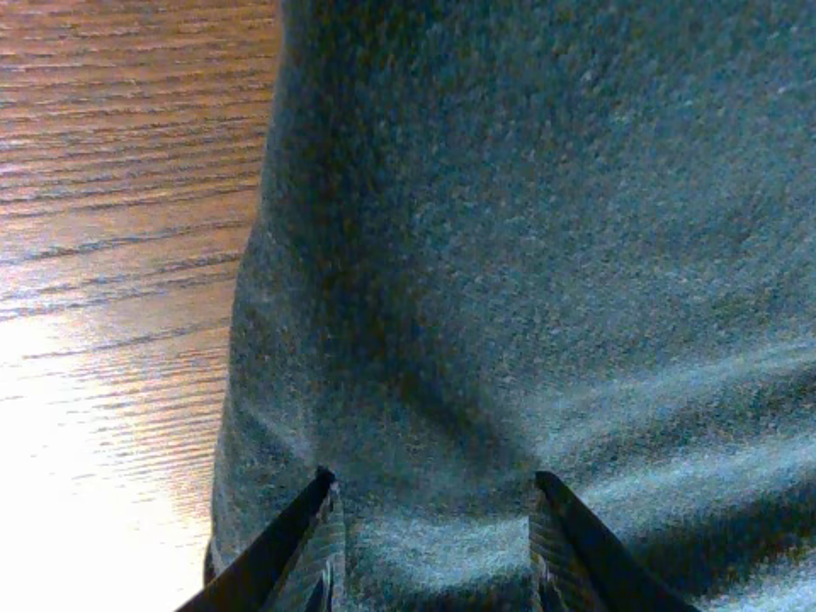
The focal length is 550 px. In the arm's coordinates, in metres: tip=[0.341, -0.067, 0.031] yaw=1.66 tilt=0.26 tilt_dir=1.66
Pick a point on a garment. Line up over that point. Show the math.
Garment: at (611, 274)
Going straight down, the gripper lands at: (408, 423)
Error right in the picture ≈ 0.041 m
Error up in the picture ≈ 0.030 m
Picture right, in the arm's axes = (cos(yaw), sin(yaw)) = (cos(1.66), sin(1.66)) = (-0.089, 0.996)
Picture up, in the arm's axes = (-sin(yaw), cos(yaw)) = (-0.996, -0.089)
Move = error right × picture right + error up × picture up = 0.041 × (-0.089, 0.996) + 0.030 × (-0.996, -0.089) = (-0.034, 0.038) m
New position = tip + move = (0.341, -0.067) + (-0.034, 0.038) = (0.307, -0.029) m
Length of the move = √((-0.034)² + 0.038²) = 0.051 m
Lined up already (within 0.02 m)? 0.051 ≥ 0.02, so no
